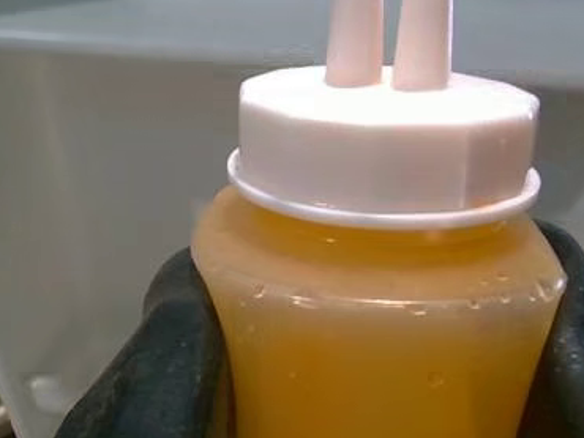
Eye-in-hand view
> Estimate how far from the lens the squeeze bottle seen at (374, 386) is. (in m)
0.062 meters
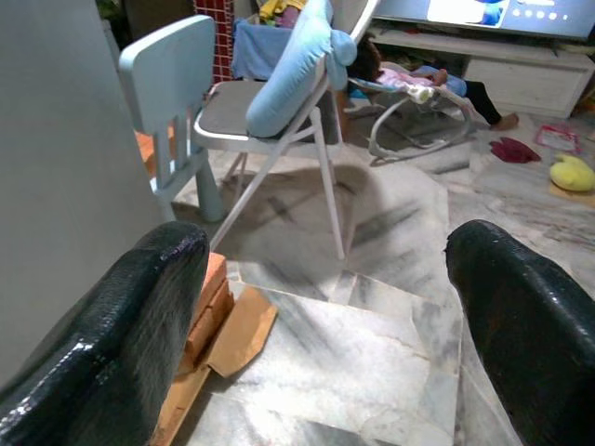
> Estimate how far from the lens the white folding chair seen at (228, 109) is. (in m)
1.032 meters
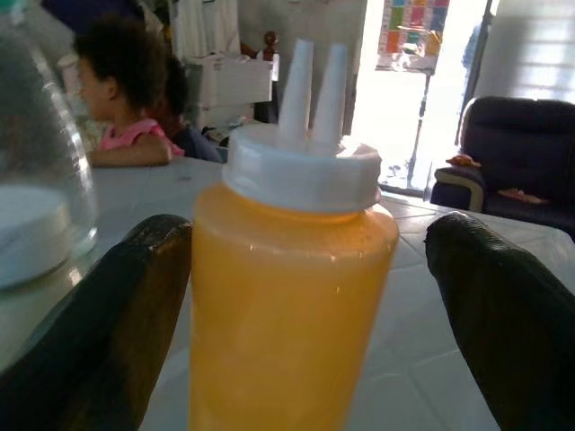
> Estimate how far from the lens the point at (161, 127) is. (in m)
0.952 meters
